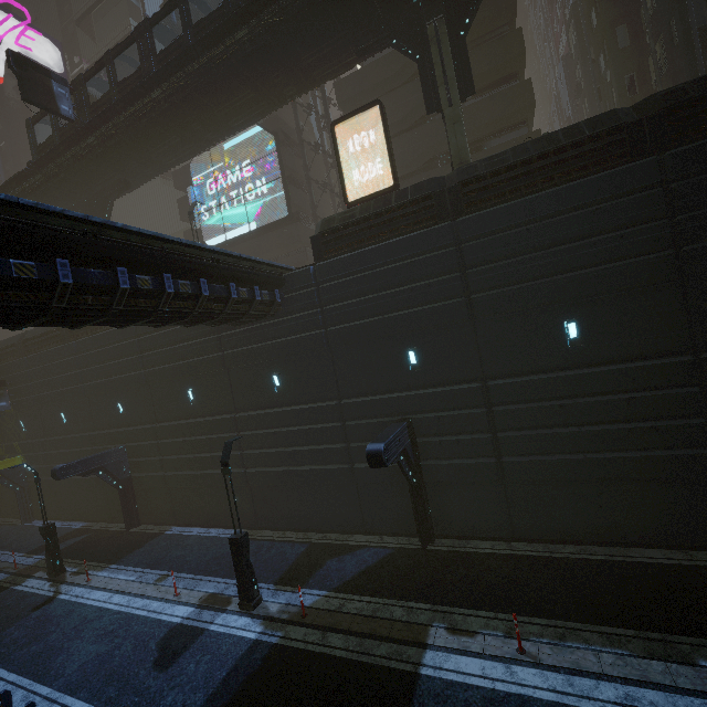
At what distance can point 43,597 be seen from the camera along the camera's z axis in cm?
1529

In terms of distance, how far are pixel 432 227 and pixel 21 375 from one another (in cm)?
3024

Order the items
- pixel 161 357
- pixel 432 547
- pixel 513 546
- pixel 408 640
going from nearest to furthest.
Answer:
pixel 408 640
pixel 513 546
pixel 432 547
pixel 161 357

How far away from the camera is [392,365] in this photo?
1437 cm

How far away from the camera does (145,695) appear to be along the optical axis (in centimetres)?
938

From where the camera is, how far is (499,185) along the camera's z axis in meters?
12.7

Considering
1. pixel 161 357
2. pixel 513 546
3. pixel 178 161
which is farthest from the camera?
pixel 178 161

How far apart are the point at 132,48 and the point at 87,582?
52.8 meters

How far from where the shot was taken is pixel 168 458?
19938 millimetres

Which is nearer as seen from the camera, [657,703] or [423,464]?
[657,703]

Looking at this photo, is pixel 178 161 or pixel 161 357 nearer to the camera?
pixel 161 357

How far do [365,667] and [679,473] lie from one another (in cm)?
1070

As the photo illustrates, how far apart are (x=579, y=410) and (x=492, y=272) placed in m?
5.44

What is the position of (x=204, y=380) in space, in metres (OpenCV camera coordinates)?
(-7.82, 1.42, 18.61)

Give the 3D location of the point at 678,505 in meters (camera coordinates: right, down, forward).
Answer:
(10.12, 4.72, 10.99)

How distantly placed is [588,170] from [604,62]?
19.5 m

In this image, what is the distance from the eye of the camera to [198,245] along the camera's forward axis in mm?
10906

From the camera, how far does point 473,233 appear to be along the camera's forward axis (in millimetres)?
12539

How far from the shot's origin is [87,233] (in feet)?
29.3

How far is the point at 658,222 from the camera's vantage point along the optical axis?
1048 cm

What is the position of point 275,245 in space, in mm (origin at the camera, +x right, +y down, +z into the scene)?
(-6289, -8698, 28547)

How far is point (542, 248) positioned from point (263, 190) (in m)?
23.3
